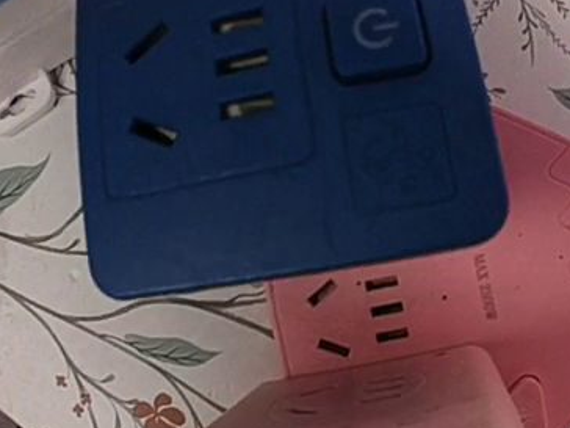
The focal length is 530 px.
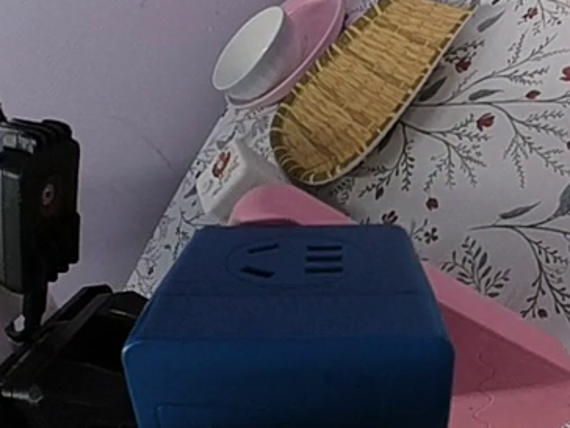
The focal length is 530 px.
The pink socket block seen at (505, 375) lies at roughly 6 in from the camera.
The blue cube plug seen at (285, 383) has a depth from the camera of 3 in.
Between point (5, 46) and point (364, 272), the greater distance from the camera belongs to point (5, 46).
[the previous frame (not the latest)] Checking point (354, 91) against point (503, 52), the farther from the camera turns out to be point (503, 52).
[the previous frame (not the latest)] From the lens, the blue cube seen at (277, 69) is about 3 in away.
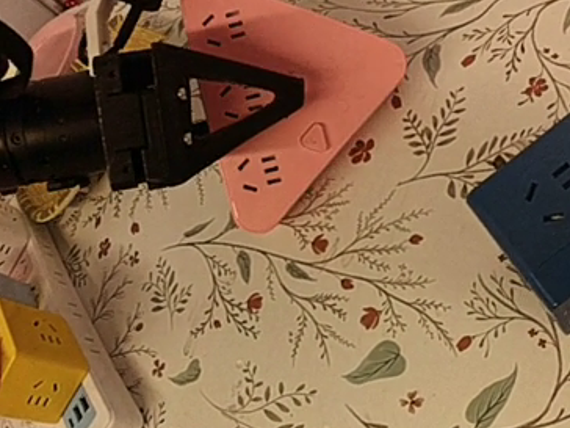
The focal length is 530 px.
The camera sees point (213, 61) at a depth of 10 in.
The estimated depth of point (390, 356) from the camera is 10 in.
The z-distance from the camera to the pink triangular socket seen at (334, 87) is 11 in.
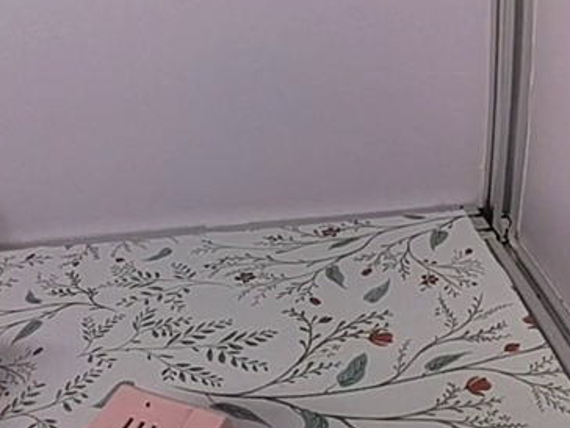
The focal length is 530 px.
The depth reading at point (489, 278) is 15 in.
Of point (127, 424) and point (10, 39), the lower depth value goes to point (127, 424).
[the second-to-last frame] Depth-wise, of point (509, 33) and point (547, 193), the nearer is point (547, 193).
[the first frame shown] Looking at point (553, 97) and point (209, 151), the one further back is point (553, 97).
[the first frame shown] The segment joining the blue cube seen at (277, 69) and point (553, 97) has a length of 5 in.
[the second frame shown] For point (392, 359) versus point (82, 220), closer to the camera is point (392, 359).
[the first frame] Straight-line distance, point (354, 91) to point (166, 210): 1 in.
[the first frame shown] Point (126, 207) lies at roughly 3 in from the camera.
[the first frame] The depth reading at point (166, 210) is 3 in.
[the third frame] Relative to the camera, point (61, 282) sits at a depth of 16 in.
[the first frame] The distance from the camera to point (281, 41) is 3 in.
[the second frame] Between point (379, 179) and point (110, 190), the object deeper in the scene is point (110, 190).
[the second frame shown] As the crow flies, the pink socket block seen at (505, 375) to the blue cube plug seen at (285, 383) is 4 in.
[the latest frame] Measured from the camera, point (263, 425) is 11 in away.
